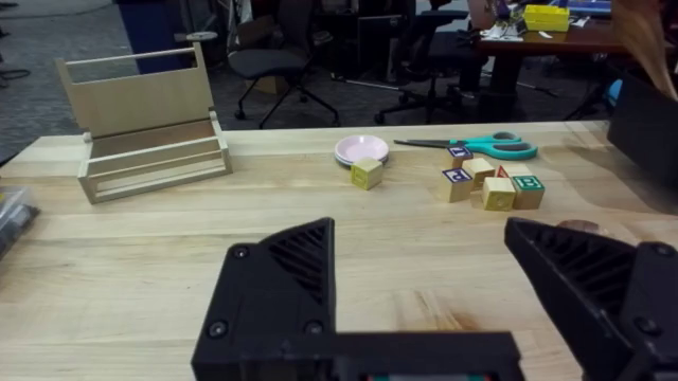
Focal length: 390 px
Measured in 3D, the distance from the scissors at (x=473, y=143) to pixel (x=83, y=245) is 535 mm.
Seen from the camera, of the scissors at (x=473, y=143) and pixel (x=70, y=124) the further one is pixel (x=70, y=124).
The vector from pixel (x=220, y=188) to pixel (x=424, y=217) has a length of 271 mm.
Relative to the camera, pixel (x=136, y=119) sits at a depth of 580 mm.
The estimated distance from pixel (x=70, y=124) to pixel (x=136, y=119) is 2153 mm.
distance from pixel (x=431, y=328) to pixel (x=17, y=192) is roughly 499 mm
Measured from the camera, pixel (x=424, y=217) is 465 mm away.
